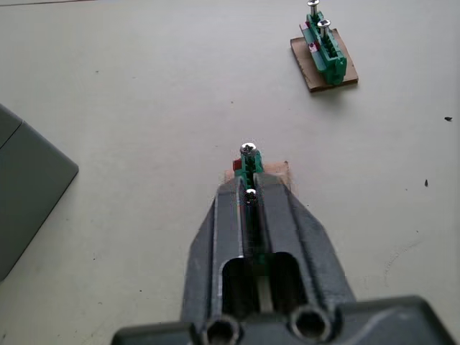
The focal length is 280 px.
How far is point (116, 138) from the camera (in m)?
0.148
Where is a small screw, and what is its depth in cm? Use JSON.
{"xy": [323, 24], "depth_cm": 13.7}
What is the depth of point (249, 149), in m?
0.109
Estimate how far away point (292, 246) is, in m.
0.064
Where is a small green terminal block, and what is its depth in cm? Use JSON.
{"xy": [329, 59], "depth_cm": 13.1}
